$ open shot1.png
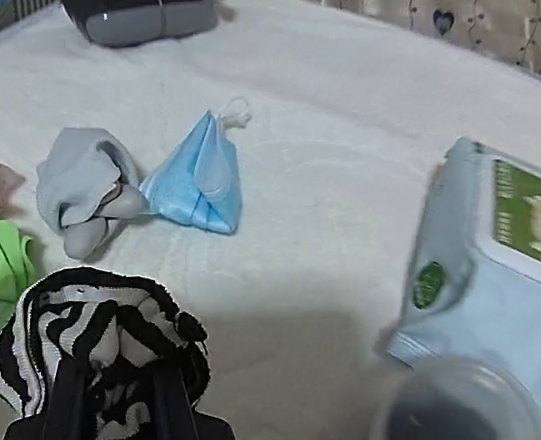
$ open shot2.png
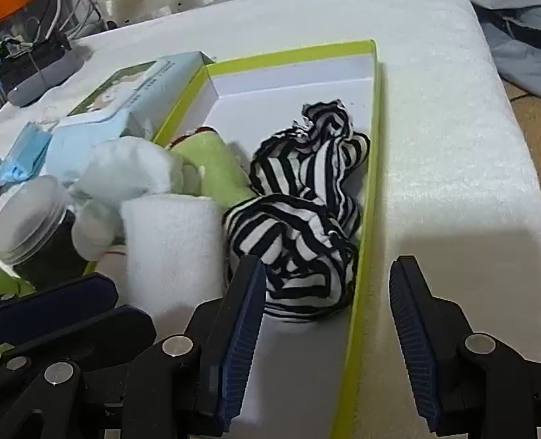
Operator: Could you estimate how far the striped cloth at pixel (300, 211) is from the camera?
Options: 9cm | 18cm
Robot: 18cm
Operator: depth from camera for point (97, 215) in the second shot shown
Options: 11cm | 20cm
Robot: 20cm
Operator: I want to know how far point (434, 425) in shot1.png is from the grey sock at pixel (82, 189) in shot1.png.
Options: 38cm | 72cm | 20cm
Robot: 20cm
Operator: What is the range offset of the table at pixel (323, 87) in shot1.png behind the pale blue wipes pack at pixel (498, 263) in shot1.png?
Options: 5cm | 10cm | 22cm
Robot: 22cm
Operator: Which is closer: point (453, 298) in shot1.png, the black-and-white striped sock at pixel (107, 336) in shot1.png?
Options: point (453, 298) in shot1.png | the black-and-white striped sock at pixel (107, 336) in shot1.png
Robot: the black-and-white striped sock at pixel (107, 336) in shot1.png
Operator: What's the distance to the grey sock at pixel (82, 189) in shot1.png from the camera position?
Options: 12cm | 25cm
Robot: 25cm
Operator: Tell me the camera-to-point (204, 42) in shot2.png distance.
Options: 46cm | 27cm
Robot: 46cm
